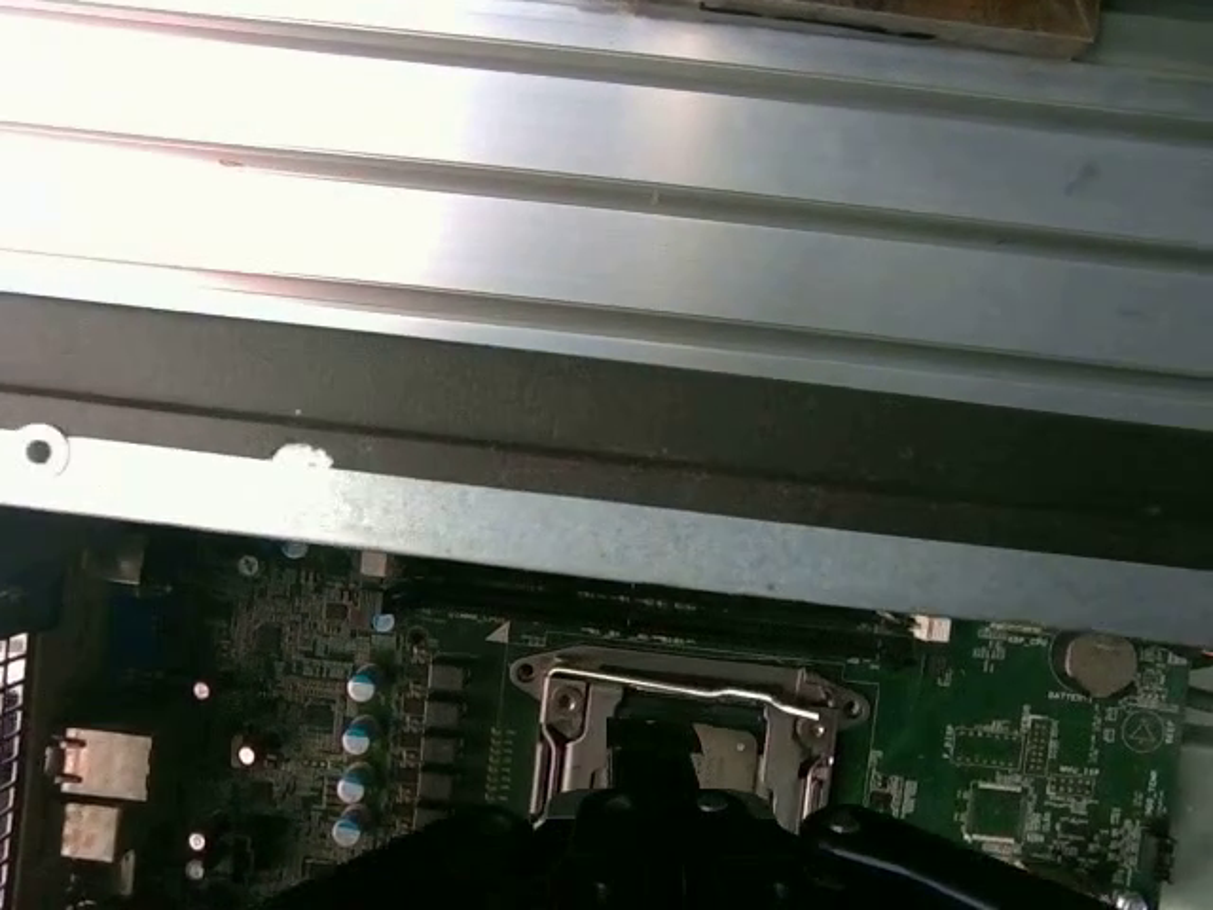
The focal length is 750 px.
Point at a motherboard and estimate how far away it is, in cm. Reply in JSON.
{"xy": [351, 696], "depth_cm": 21.0}
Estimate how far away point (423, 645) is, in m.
0.217
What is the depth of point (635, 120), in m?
0.239
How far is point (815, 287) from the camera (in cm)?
23.9
